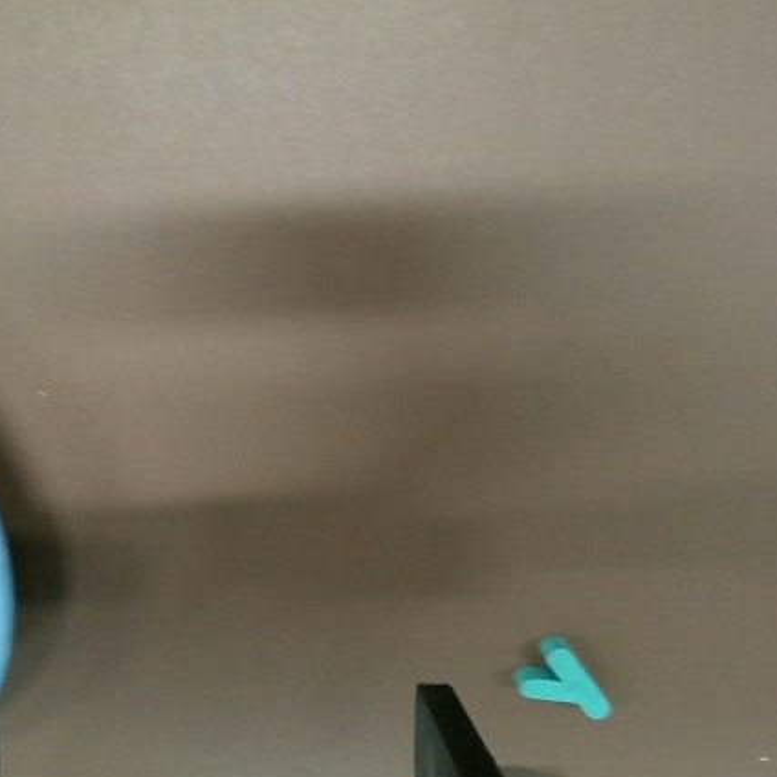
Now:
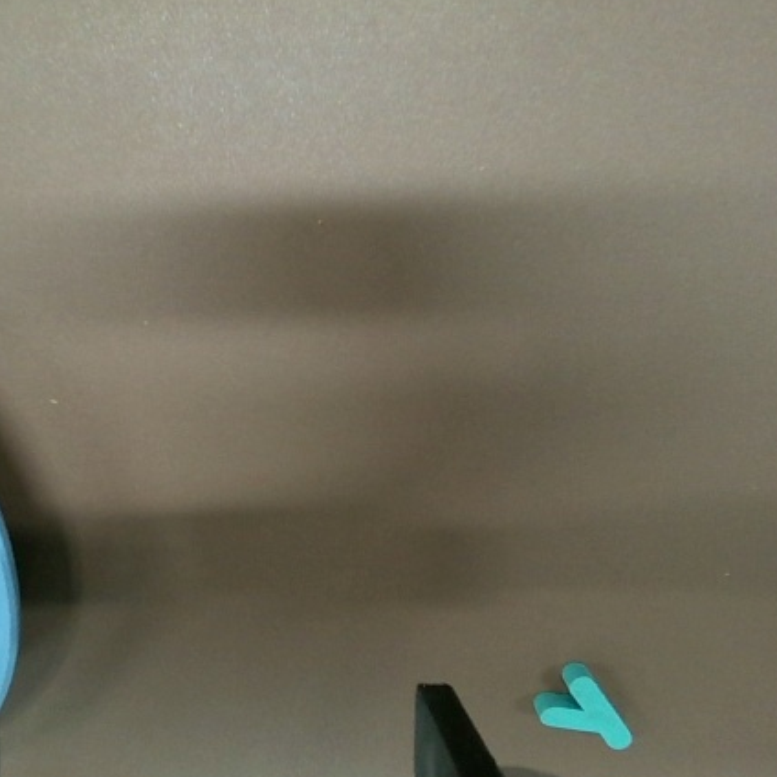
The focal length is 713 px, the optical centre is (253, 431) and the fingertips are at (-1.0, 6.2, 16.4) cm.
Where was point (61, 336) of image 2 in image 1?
[49, 331]
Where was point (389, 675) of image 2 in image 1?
[380, 656]
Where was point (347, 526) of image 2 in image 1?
[337, 514]
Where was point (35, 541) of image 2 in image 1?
[30, 532]
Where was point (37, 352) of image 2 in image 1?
[26, 348]
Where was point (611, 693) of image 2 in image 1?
[589, 664]
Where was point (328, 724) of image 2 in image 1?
[321, 705]
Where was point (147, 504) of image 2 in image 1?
[139, 495]
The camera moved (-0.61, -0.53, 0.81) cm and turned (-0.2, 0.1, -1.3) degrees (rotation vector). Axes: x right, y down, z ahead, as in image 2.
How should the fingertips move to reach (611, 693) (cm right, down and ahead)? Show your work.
Match in image 1: (589, 664)
Lens distortion: small
Corrected for the turn = (589, 664) rotated by (0.2, -0.1, 1.3) degrees = (582, 669)
Shift in x = 582 − 611 = -29 px
Pixels from centre = 582 − 253 = 329 px
Depth = (focal length × move right − pixels from centre × move ahead) ÷ shift = (713 × (-0.61) − 329 × 0.81) ÷ (-29) = (-434.93 − 266.49) ÷ (-29) = -701.42 ÷ (-29) = 24.2 cm
Right of the camera ≈ 12.3 cm
Down from the camera ≈ 9.0 cm
Offset = (right, down, depth) − fingertips = (12.3, 9.0, 24.2) − (-1.0, 6.2, 16.4) = (13.3, 2.8, 7.8) cm
Is that point where the fingertips would close? no
